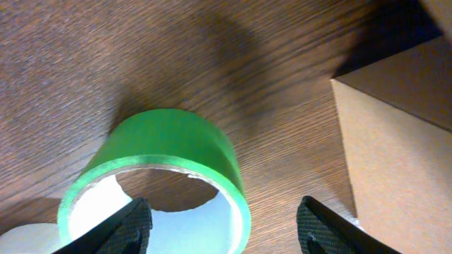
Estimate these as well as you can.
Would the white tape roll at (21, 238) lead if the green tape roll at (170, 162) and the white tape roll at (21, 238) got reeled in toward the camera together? no
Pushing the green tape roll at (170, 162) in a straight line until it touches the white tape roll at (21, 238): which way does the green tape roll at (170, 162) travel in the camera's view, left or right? left
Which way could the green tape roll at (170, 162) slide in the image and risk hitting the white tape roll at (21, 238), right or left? left
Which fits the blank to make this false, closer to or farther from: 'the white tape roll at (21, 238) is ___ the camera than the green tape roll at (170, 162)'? closer to
